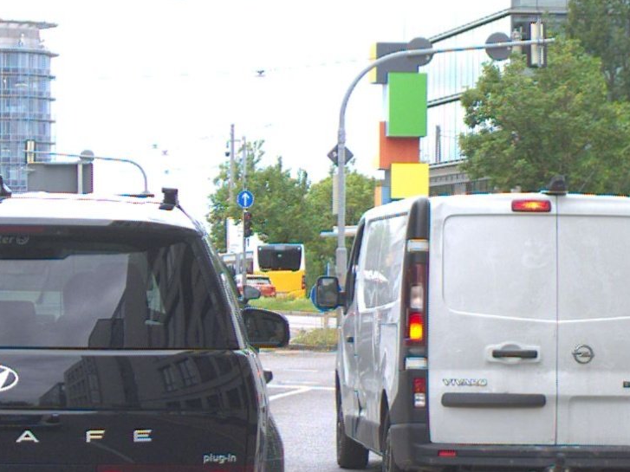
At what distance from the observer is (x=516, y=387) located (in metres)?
17.4

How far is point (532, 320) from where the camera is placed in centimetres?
1742

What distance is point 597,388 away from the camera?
17.4 metres

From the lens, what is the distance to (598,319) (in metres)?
17.4

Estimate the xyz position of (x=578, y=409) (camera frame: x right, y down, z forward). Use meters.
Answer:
(1.54, 1.00, 17.39)

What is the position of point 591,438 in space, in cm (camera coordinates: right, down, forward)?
(161, 118, 1741)

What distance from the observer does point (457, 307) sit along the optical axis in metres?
17.4

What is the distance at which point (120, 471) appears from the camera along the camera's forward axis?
880 centimetres

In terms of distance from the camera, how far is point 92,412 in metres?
8.67

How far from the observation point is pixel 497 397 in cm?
1734

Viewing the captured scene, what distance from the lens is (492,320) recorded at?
57.0 ft
